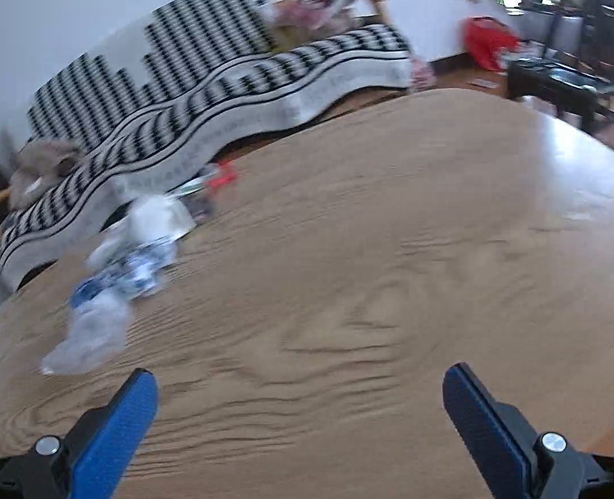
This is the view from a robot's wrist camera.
Question: For the spot at pixel column 81, row 200 and the spot at pixel column 255, row 228, whose distance to the camera is larger?
Answer: The more distant is the spot at pixel column 81, row 200.

Question: At which pixel can you see a plastic wad, and how far away, in cm?
Answer: column 92, row 334, 28.5 cm

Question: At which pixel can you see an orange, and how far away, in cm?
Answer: I don't see the orange anywhere in the frame.

